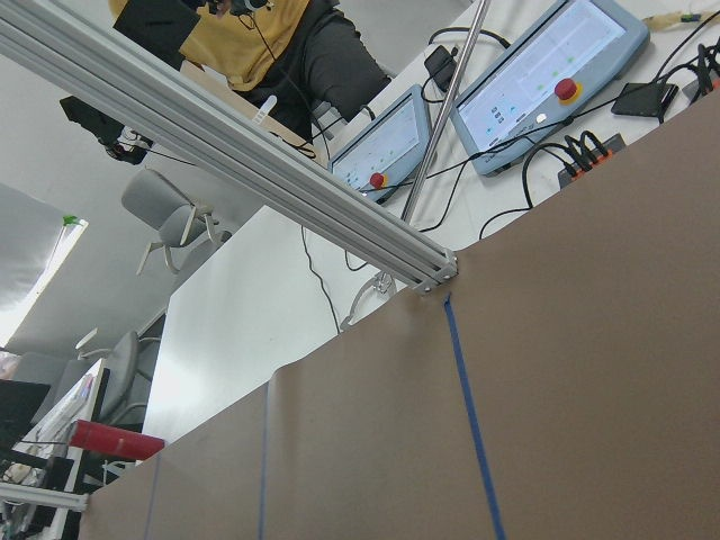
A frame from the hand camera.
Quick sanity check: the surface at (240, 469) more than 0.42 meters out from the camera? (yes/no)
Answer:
Yes
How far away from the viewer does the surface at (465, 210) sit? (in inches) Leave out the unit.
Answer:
33.9
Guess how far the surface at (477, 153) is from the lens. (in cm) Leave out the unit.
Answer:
84.2
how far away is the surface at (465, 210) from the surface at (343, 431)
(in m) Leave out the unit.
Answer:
0.403
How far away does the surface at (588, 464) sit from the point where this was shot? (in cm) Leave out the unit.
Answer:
45.3
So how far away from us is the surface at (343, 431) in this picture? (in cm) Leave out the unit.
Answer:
70.6
